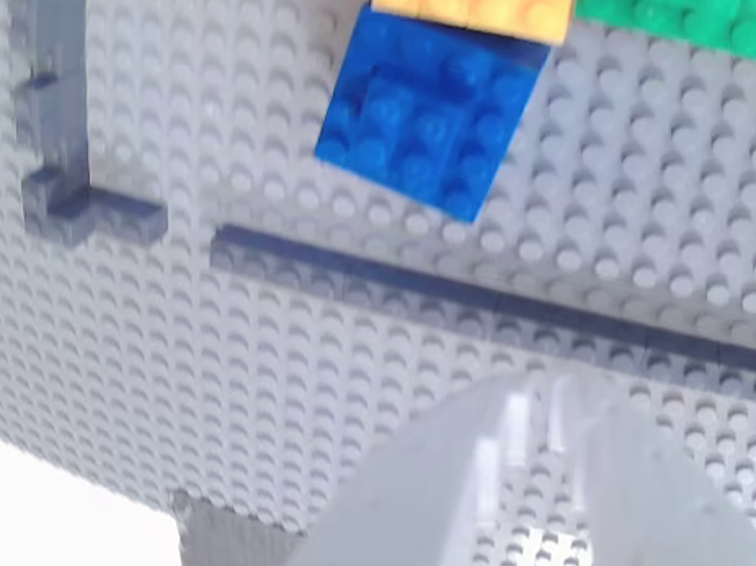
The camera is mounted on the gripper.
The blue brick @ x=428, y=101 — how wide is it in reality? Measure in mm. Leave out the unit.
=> 31
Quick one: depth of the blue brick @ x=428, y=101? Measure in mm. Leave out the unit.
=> 143
